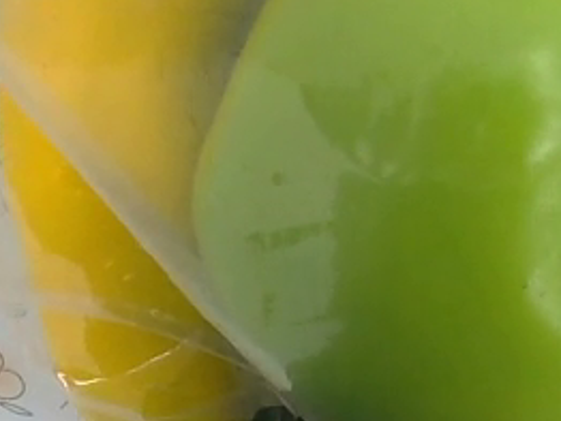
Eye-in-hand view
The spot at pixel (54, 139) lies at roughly 14.2 centimetres from the camera.
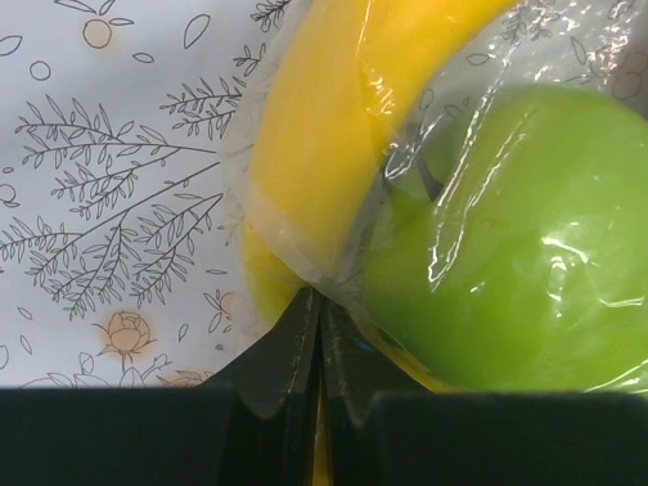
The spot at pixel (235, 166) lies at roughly 16.2 centimetres from the camera.
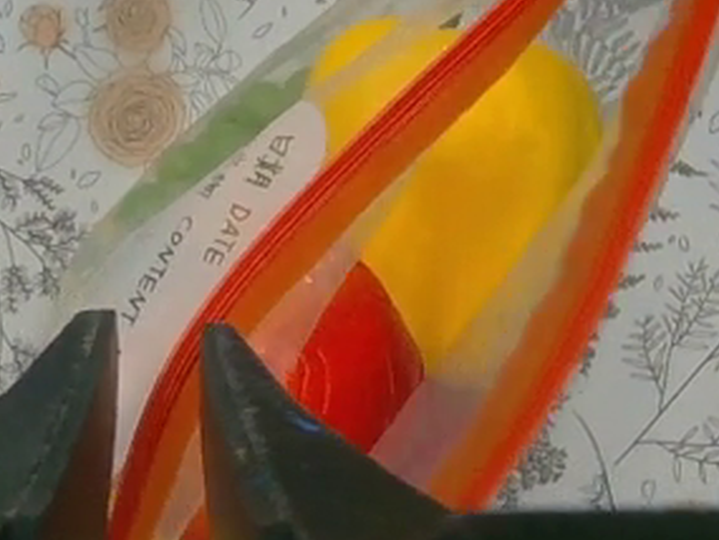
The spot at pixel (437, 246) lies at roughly 23.9 centimetres from the camera.
